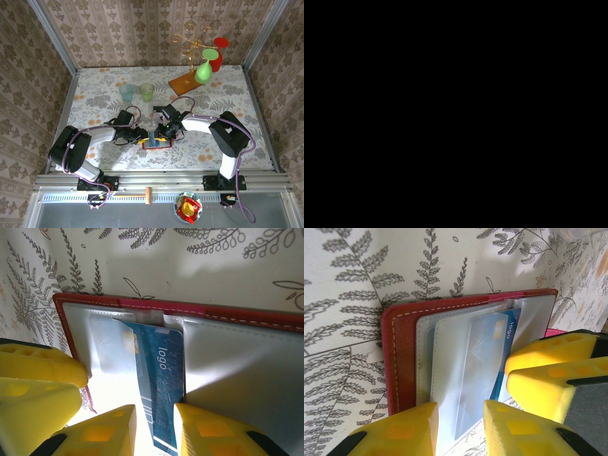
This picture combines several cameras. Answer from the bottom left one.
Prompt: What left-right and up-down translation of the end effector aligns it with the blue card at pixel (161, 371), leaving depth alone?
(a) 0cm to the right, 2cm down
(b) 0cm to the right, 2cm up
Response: b

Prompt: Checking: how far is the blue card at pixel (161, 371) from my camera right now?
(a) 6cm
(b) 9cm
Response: b

